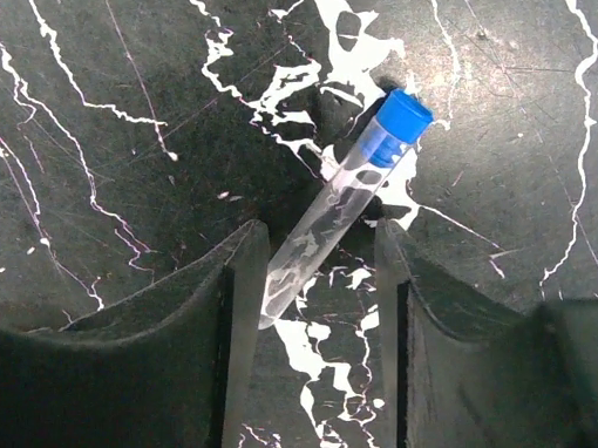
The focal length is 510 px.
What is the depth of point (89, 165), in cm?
13.8
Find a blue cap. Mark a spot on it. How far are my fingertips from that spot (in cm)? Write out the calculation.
Where the fingertips would meet: at (317, 232), depth ≈ 14.9 cm
Blue cap: at (403, 116), depth ≈ 13.4 cm
Ahead = object depth - fingertip depth = 13.4 - 14.9 = -1.5 cm
Right of the fingertips ≈ 2.4 cm
Down from the fingertips ≈ -3.2 cm
Straight-line distance = √(ahead² + right² + down²) = √((-1.5)² + 2.4² + (-3.2)²) = 4.3 cm
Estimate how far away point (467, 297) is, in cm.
8.8
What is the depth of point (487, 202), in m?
0.156
